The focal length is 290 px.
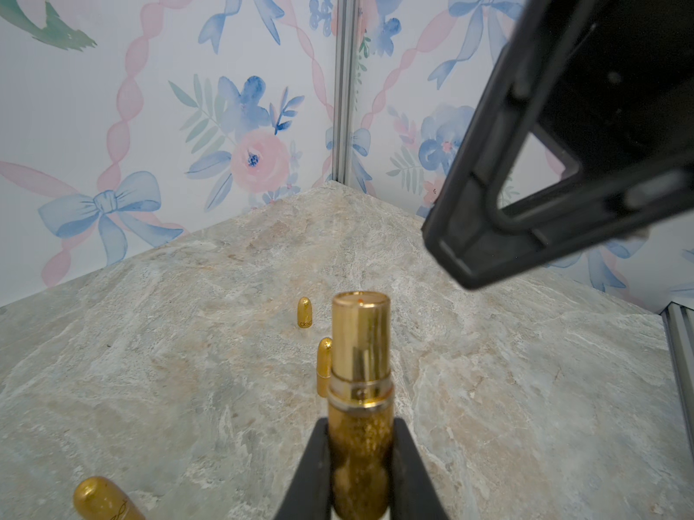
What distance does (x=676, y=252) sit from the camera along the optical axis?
434 millimetres

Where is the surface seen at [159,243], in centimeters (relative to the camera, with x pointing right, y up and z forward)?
(-31.8, 2.6, 51.5)

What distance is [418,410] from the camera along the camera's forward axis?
0.985 ft

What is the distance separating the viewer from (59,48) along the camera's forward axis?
35.1cm

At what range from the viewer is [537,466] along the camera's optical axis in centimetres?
26.3

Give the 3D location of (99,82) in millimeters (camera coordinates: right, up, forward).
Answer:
(-311, 209, 387)

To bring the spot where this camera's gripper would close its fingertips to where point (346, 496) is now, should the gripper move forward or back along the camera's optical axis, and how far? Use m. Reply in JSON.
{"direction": "back", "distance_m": 0.031}

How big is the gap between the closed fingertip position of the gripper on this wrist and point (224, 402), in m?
0.25

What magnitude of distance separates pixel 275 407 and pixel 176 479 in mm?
91

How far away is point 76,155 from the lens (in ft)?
1.30

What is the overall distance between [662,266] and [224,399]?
66.9 cm

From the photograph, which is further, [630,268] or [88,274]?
[630,268]

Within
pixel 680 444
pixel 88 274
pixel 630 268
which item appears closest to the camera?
pixel 680 444

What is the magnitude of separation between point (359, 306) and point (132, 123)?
0.51 metres

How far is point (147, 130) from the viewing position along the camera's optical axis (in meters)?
0.44

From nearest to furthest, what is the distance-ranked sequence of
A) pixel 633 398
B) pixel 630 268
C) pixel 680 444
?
pixel 680 444, pixel 633 398, pixel 630 268

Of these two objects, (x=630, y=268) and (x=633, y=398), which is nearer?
(x=633, y=398)

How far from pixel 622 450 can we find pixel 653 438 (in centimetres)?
4.5

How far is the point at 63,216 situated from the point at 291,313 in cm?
32.7

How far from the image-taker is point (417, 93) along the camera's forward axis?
596 millimetres

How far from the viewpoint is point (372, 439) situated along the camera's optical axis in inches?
2.76

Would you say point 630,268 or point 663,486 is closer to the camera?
point 663,486

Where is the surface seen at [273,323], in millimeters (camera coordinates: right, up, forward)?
(-94, -77, 381)

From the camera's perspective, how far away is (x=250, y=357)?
33.9 cm

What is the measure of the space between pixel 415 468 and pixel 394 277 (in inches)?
16.08

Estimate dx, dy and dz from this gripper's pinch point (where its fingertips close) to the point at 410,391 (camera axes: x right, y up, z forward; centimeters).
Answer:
(6.5, -8.5, 22.3)

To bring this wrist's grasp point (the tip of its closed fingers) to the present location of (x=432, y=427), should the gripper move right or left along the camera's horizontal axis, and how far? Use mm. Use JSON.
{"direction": "right", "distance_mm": 81}
